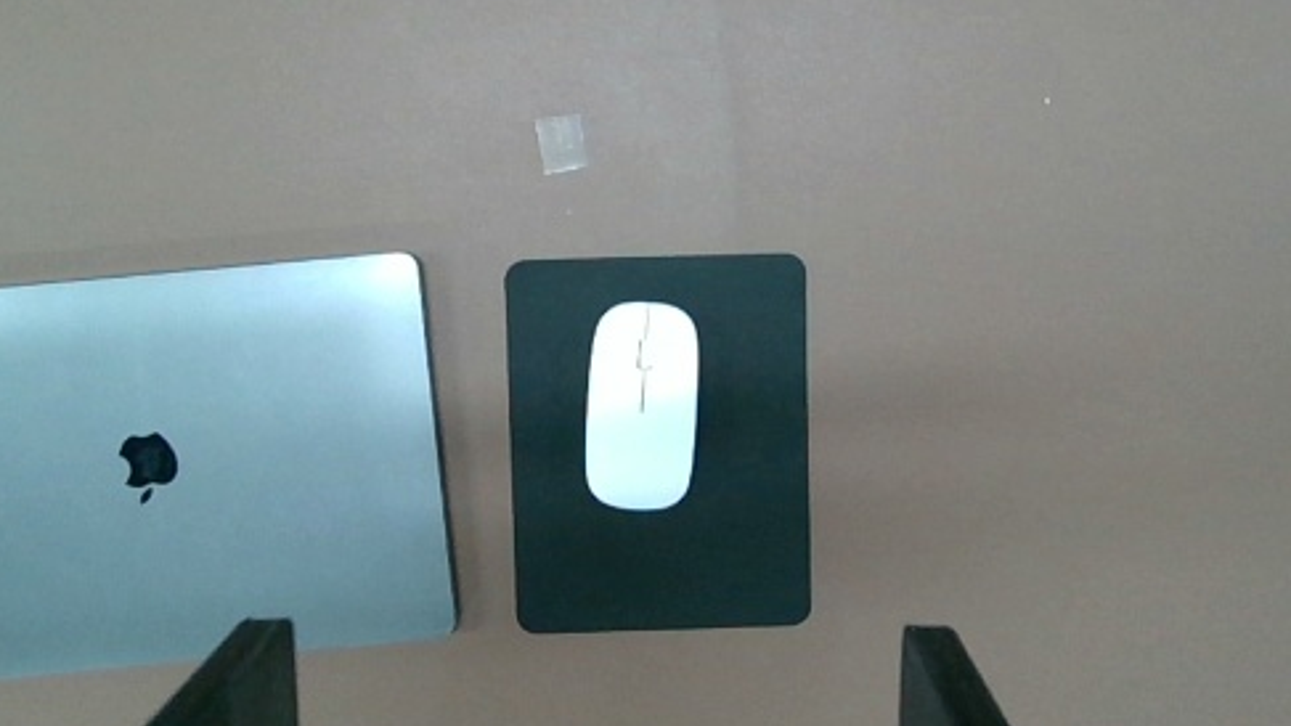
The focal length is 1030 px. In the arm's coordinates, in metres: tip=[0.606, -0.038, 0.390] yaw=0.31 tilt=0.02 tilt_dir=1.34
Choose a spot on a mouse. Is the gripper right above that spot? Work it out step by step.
Mouse: at (642, 374)
Spot straight below the gripper: (641, 325)
Offset right in the picture ≈ 0.001 m
Offset up in the picture ≈ -0.026 m
Picture right, in the arm's axes = (cos(yaw), sin(yaw)) = (cos(0.31), sin(0.31)) = (0.952, 0.305)
Picture up, in the arm's axes = (-sin(yaw), cos(yaw)) = (-0.305, 0.952)
Move = offset right × picture right + offset up × picture up = 0.001 × (0.952, 0.305) + (-0.026) × (-0.305, 0.952) = (0.009, -0.024) m
Target = tip + move = (0.606, -0.038) + (0.009, -0.024) = (0.615, -0.062) m
Length of the move = √(0.009² + (-0.024)²) = 0.026 m
Lined up (within 0.02 m)? 0.026 ≥ 0.02, so no
